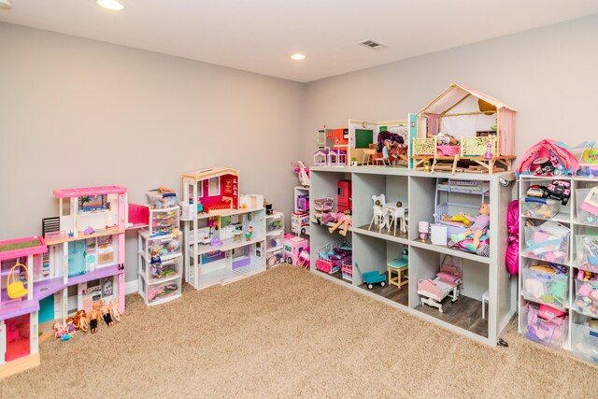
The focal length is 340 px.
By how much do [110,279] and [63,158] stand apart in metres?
1.11

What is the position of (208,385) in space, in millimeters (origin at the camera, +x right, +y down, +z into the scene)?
(-536, 1106, 2006)

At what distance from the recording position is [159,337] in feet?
8.21

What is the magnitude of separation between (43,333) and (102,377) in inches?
35.5

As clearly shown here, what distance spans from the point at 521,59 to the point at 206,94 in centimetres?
289

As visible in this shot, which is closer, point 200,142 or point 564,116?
point 564,116

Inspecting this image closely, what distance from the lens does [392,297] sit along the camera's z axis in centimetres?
310

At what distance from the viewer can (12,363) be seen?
212 cm

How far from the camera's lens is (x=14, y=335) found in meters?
2.28

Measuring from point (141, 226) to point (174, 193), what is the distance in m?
0.41

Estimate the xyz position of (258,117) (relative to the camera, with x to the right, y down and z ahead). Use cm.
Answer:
(-49, -99, 405)

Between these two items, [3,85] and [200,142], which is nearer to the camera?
[3,85]

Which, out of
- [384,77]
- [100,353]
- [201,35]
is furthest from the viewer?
[384,77]

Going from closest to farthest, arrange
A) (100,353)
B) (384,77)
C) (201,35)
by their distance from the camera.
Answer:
(100,353) < (201,35) < (384,77)

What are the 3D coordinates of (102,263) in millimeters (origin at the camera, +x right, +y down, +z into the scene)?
(-1679, 551, 2879)

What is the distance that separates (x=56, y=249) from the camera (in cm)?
268

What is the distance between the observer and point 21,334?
2309 millimetres

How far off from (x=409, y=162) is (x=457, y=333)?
1390 mm

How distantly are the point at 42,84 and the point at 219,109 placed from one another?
1548 mm

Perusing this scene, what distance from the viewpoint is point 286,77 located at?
4.16 meters

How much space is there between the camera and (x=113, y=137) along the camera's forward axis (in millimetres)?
3020

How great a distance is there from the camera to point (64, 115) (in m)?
2.77

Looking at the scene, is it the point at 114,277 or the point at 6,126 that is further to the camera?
the point at 114,277
